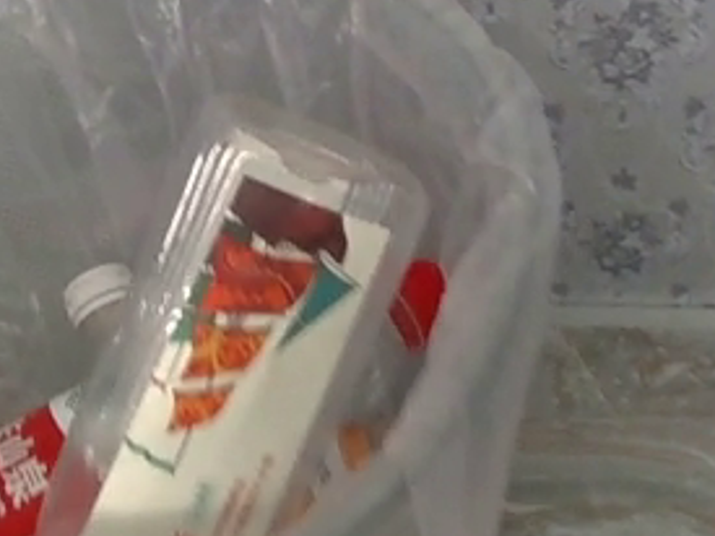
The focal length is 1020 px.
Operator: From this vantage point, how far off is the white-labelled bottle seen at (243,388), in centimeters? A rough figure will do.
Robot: 24 centimeters.
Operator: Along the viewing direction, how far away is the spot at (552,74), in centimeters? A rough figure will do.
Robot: 46 centimeters.
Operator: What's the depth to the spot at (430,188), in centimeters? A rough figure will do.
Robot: 32 centimeters.
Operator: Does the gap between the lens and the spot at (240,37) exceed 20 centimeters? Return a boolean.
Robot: True
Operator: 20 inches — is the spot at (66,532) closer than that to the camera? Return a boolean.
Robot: True
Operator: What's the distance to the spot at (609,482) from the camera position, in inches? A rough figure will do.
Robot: 19 inches.
